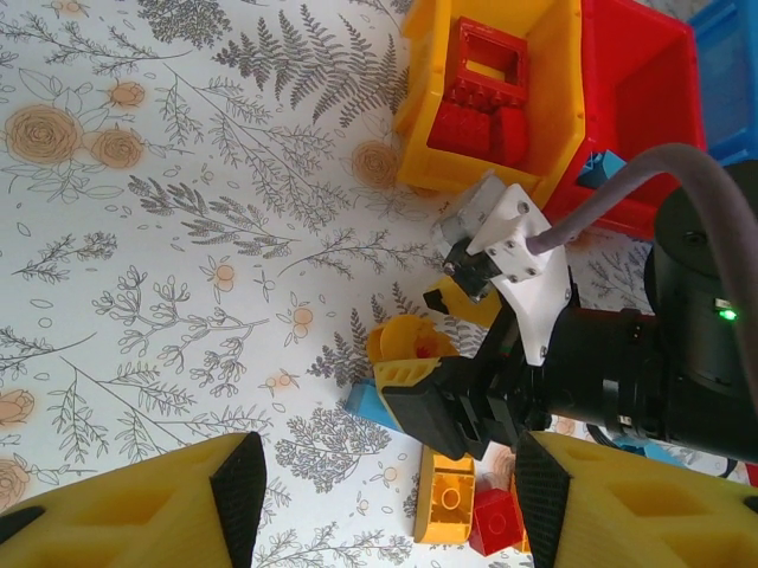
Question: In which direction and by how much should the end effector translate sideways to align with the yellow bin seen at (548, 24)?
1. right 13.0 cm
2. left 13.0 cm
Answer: 1

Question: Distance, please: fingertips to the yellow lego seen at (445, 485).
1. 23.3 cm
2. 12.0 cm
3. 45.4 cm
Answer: 1

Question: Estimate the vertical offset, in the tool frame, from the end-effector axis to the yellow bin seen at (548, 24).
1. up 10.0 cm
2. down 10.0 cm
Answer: 1

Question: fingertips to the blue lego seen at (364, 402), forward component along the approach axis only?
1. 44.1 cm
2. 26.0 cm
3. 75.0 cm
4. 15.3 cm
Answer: 4

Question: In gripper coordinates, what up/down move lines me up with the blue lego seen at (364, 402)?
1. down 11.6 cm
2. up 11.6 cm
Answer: 1

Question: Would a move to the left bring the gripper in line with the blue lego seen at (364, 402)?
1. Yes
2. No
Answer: 1

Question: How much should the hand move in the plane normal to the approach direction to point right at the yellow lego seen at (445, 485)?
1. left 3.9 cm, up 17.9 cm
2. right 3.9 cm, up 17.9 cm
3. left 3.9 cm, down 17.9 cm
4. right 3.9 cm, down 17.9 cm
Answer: 4

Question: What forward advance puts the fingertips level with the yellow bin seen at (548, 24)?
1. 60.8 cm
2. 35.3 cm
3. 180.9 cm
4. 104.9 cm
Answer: 2

